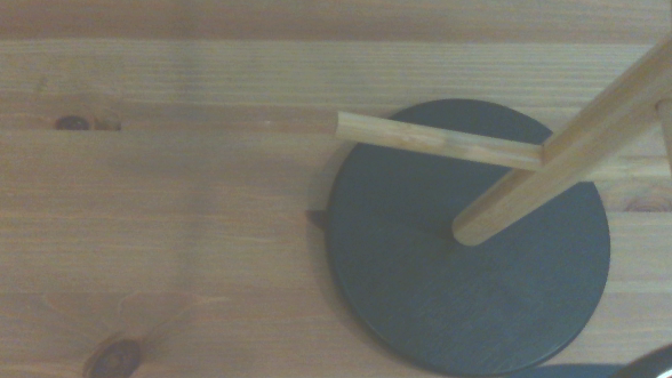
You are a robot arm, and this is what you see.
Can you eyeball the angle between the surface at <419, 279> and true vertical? 89 deg
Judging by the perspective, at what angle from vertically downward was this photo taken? 17 deg
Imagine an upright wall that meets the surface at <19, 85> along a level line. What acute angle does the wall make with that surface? 90 deg
